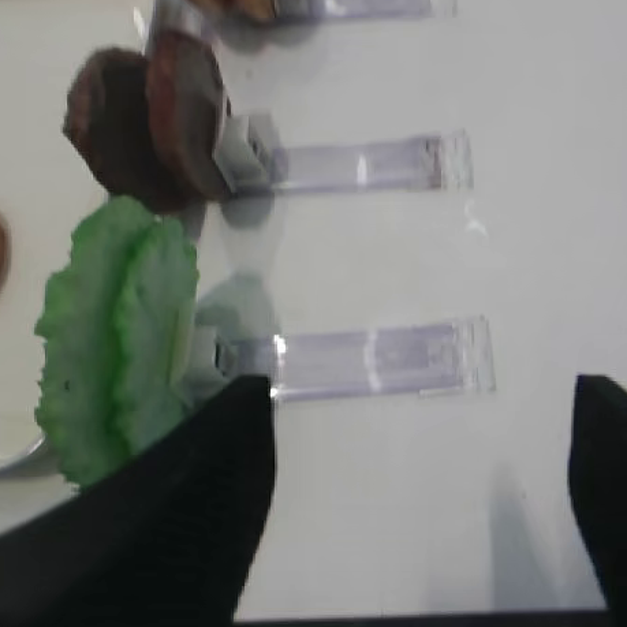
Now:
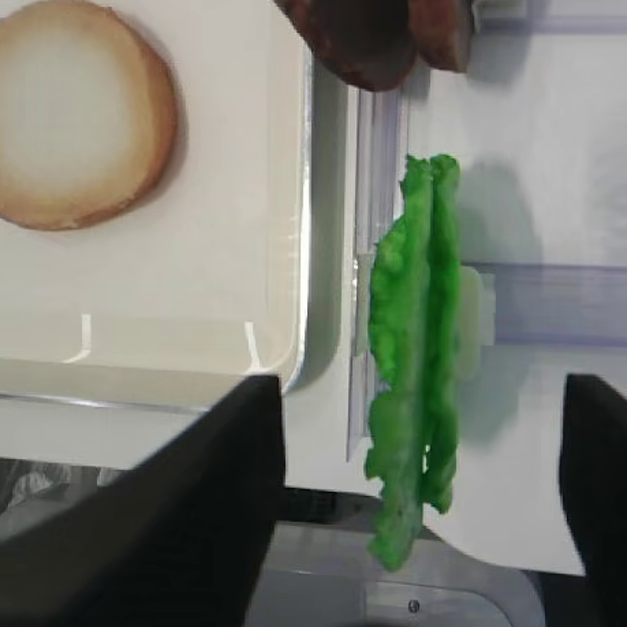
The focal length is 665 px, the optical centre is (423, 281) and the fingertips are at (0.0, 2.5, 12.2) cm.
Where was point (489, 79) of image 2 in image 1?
[244, 224]
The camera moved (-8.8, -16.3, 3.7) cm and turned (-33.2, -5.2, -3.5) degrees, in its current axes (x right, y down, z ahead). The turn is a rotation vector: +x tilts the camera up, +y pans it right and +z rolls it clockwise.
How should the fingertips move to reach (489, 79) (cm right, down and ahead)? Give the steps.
Same point in image 1: (244, 224)
Lens distortion: small
Without the rotation = (244, 224) rotated by (33.2, 5.2, 3.5) degrees = (289, -246)
Shift in y = -246 - 79 = -325 px
Pixels from centre = -246 - 281 = -527 px
Depth = (focal length * move down - pixels from centre * move ahead) / shift = (665 * (-16.3) - (-527) * 3.7) / (-325) = (-10839.5 - (-1949.9)) / (-325) = -8889.6 / (-325) = 27.4 cm
Right of the camera = (x - centre x) * depth / focal length = (489 - 423) * 27.4 / 665 = 2.7 cm
Down from the camera = (y - centre y) * depth / focal length = (79 - 281) * 27.4 / 665 = -8.3 cm
Offset = (right, down, depth) - fingertips = (2.7, -8.3, 27.4) - (0.0, 2.5, 12.2) = (2.7, -10.8, 15.2) cm
Would closing now pinch that exact spot? no
